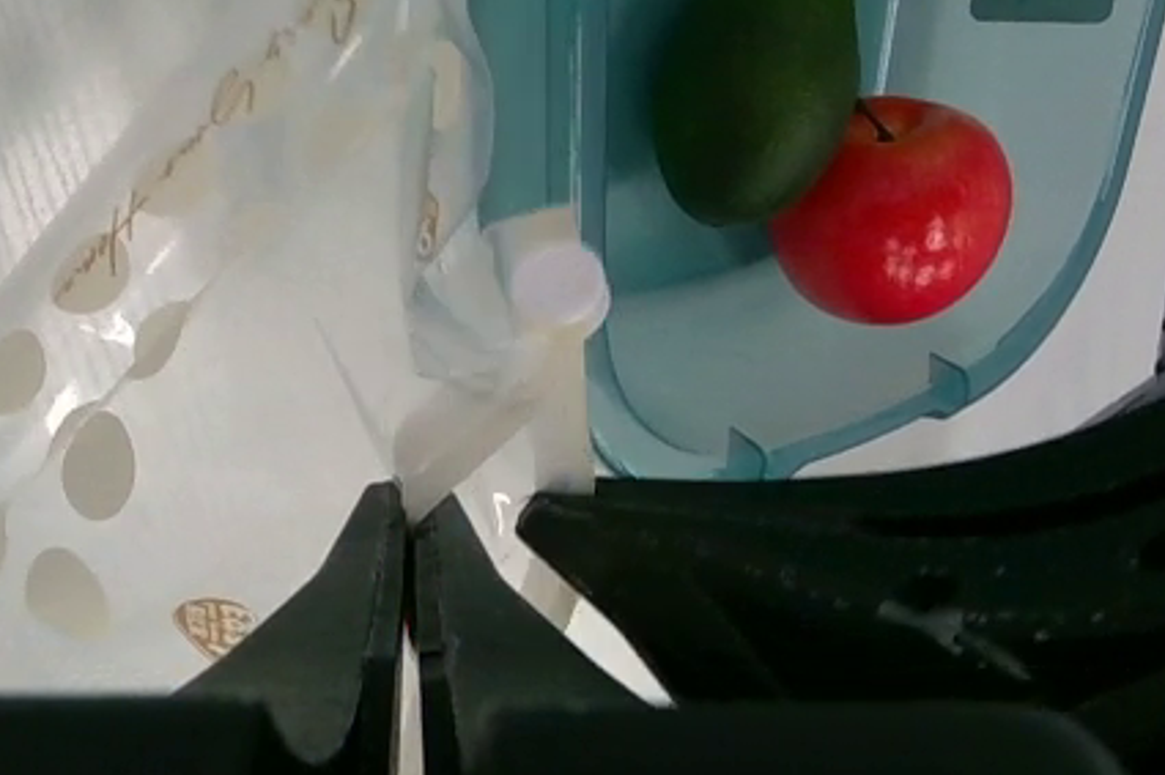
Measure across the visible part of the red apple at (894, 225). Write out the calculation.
True size ≈ 7.8 cm
Opposite edges: (830, 313), (974, 120)
Size in pixels = √((974 - 830)² + (313 - 120)²) = 241 px
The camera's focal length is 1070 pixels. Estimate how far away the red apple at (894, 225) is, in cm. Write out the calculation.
Depth = focal length · true size / size in pixels = 1070 · 7.8 / 241 = 34.6 cm
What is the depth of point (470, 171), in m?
0.287
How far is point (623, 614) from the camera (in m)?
0.211
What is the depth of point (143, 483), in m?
0.307
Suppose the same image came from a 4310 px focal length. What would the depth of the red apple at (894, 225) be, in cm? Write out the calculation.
Depth = focal length · true size / size in pixels = 4310 · 7.8 / 241 = 139.5 cm
